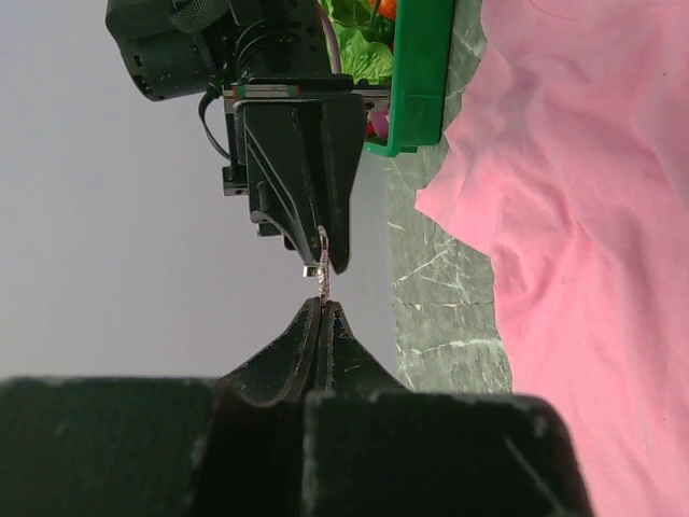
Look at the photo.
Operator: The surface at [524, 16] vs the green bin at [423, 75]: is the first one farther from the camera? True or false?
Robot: false
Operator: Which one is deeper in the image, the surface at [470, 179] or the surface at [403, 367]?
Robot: The surface at [403, 367] is the more distant one.
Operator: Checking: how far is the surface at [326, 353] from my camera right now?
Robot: Close to 3.8 inches.
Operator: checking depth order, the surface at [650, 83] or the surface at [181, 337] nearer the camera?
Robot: Pretty sure it's the surface at [650, 83].
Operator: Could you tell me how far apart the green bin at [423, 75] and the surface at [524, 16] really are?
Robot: Around 5.3 inches.
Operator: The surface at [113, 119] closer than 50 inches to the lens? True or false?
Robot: true
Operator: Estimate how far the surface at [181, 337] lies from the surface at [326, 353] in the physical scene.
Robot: About 20.2 inches, straight-line.
